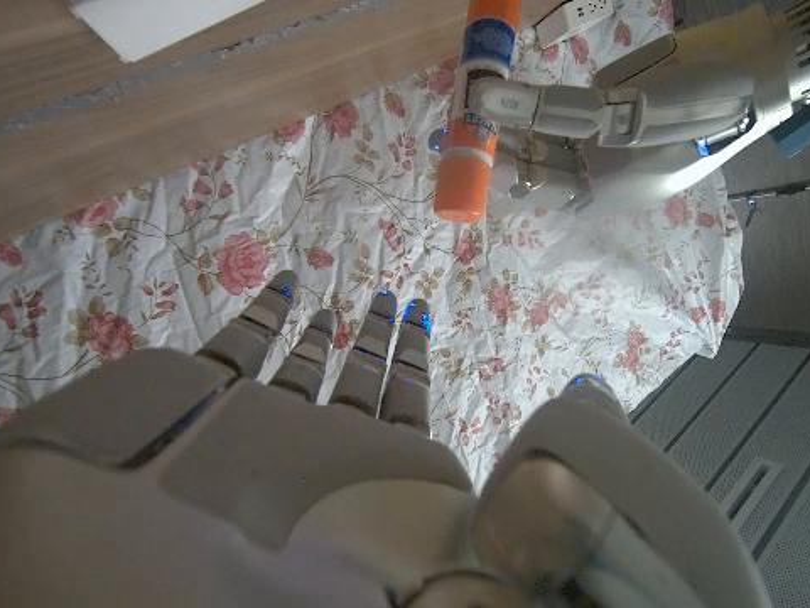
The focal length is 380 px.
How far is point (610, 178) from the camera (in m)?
0.224
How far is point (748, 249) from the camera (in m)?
1.729
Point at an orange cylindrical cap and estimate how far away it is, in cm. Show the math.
Location: (463, 178)
Edge pixels: (437, 186), (486, 191)
Size in pixels = √((486 − 437)² + (191 − 186)²) = 49 px
Real size ≈ 2.5 cm
Depth = focal length × real size ÷ size in pixels = 380 × 2.5 ÷ 49 = 19.4 cm
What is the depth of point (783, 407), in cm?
152.1
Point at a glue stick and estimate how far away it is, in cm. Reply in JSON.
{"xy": [471, 141], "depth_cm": 18.9}
